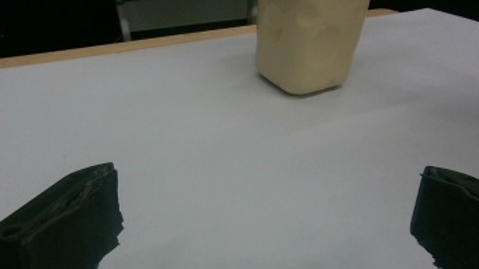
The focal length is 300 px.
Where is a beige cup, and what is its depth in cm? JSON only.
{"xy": [306, 44], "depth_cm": 26.1}
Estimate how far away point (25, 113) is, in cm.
27.0
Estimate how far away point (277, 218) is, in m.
0.185
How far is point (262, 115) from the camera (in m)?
0.274
